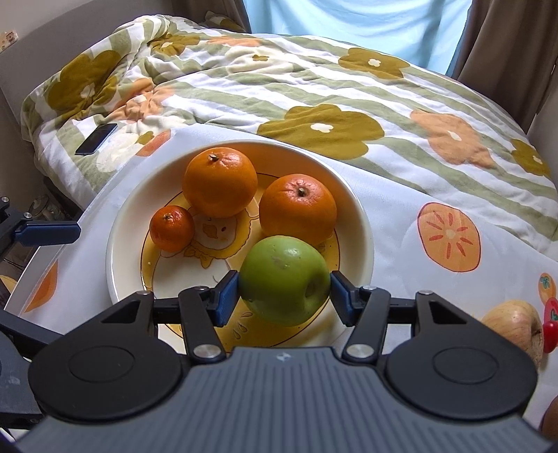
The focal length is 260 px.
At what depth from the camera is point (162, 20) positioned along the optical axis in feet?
2.537

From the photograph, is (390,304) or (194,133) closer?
(390,304)

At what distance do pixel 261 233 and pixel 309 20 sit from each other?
4.723 feet

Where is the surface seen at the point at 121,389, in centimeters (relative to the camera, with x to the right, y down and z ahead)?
(-3.4, 3.7, 3.7)

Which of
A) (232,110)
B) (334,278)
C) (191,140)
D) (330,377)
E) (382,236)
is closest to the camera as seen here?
(330,377)

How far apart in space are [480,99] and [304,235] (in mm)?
1116

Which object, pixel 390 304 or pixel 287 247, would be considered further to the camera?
pixel 287 247

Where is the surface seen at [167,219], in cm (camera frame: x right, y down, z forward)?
(-8.5, 0.3, 18.0)

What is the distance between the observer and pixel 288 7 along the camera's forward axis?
1105mm

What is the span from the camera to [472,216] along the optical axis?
0.238 m

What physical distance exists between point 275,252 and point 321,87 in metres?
0.755

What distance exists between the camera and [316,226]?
0.179 metres

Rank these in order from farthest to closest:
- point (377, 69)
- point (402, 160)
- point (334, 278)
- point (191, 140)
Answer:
point (377, 69)
point (402, 160)
point (191, 140)
point (334, 278)

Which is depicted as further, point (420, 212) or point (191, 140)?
point (191, 140)

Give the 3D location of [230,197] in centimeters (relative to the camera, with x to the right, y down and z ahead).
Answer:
(-3.8, -1.3, 19.1)

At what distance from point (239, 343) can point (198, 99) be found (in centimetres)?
72.8

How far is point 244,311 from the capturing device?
0.563 feet

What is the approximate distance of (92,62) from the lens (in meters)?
0.555

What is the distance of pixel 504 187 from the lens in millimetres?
517

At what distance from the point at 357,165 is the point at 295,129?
0.603 feet

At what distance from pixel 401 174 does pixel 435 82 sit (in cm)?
62.0

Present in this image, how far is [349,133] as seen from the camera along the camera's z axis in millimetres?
582

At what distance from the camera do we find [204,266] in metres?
0.192
